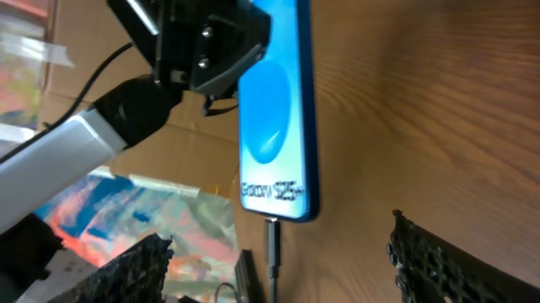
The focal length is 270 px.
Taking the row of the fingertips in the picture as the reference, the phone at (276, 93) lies above it.
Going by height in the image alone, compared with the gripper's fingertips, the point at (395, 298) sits lower.
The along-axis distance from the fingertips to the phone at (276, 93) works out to 0.06 m.
